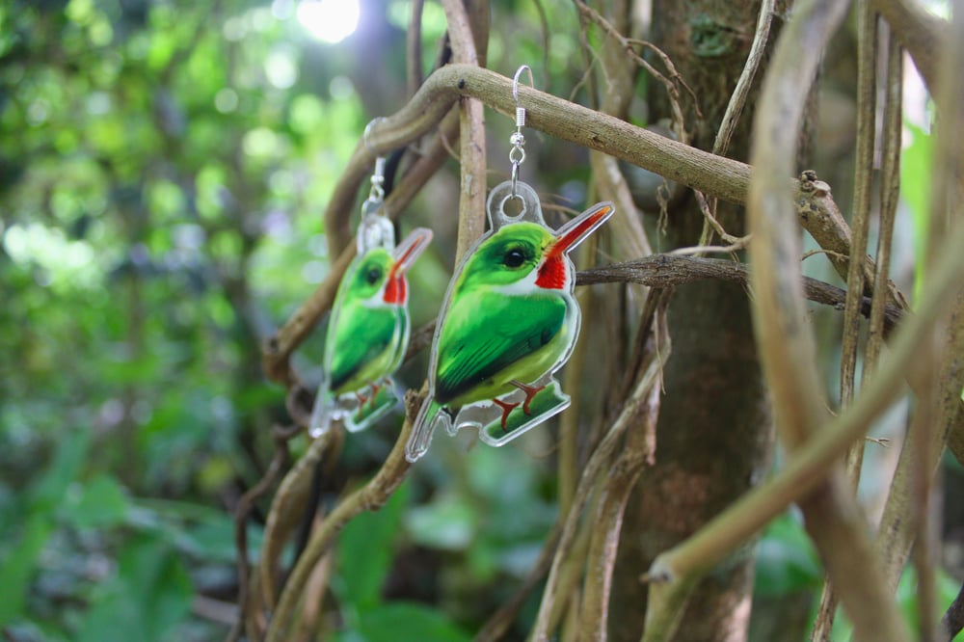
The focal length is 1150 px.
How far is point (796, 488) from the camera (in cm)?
13.5
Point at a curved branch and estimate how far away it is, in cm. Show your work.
Position in the image: (720, 271)
Edge pixels: (581, 271), (905, 314)
Size in pixels = √((905 - 581)² + (314 - 271)²) = 327 px
True size ≈ 5.5 cm
Distance from the camera = focal length · true size / size in pixels = 1150 · 5.5 / 327 = 19.3 cm
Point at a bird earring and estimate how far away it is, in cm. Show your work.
Position in the image: (506, 319)
Edge pixels: (480, 438), (529, 70)
Size in pixels = √((529 - 480)² + (438 - 70)²) = 371 px
True size ≈ 6.6 cm
Distance from the camera = focal length · true size / size in pixels = 1150 · 6.6 / 371 = 20.5 cm
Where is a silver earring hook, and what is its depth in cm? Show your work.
Position in the image: (518, 134)
Edge pixels: (514, 198), (522, 65)
Size in pixels = √((522 - 514)² + (198 - 65)²) = 133 px
True size ≈ 2.4 cm
Distance from the camera = focal length · true size / size in pixels = 1150 · 2.4 / 133 = 20.8 cm
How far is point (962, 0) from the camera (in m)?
0.13
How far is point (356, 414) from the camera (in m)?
0.25
